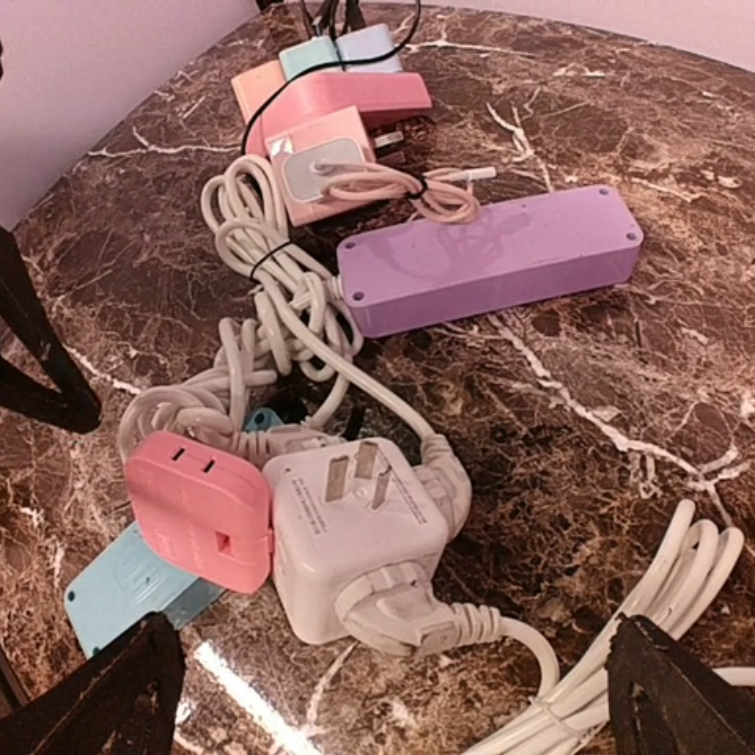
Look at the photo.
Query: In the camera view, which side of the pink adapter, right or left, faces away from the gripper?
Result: left
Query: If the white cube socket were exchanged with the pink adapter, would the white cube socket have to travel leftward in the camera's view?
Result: yes
